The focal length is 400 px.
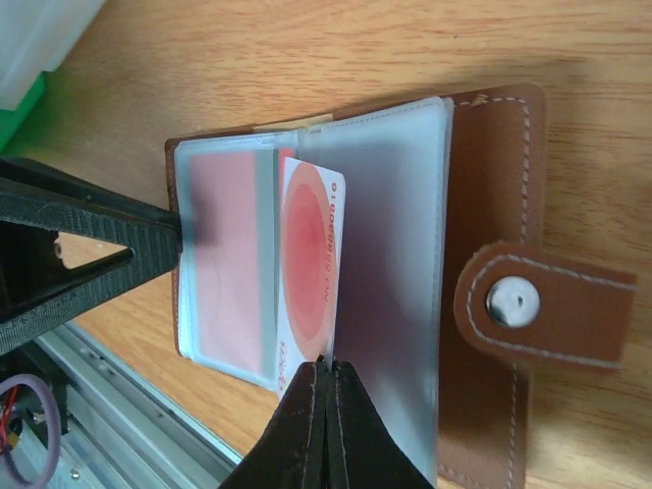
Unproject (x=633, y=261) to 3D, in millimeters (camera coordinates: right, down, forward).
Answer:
(69, 4, 88)

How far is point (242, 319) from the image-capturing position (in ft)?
0.525

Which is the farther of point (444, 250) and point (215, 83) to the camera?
point (215, 83)

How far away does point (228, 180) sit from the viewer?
0.511 feet

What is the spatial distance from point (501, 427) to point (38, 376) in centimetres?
33.3

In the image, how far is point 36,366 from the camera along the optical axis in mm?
301

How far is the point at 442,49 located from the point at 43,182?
157 millimetres

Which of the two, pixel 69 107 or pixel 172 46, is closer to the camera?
pixel 172 46

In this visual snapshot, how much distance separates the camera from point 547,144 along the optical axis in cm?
9.5

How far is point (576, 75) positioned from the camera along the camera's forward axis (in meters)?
0.091

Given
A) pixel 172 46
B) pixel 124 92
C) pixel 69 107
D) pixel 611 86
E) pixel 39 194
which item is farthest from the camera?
pixel 69 107

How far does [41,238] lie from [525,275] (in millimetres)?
179

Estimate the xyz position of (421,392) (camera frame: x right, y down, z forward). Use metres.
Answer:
(0.026, 0.040, 0.105)

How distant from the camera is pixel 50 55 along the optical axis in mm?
194

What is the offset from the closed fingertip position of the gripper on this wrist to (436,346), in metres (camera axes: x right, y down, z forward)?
(0.029, -0.007, 0.008)

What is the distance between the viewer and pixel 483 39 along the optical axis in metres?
0.101

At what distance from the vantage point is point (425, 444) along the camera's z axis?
10.3cm

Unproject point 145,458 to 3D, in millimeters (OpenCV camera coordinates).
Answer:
(-107, 130, 238)

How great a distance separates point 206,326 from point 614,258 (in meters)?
0.149

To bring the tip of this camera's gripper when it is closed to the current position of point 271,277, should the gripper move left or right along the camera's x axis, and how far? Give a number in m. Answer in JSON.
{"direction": "left", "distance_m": 0.019}

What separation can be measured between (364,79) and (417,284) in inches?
2.55

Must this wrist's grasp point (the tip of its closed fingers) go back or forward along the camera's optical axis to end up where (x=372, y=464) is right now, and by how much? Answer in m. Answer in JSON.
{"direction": "back", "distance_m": 0.042}

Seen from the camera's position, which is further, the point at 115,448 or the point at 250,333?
the point at 115,448

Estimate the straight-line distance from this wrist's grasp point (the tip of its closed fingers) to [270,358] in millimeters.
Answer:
64

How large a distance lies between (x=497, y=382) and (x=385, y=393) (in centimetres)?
3.0

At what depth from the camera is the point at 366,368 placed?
11.7 cm

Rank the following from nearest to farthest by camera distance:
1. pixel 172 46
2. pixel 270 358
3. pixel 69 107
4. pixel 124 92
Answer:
pixel 270 358
pixel 172 46
pixel 124 92
pixel 69 107
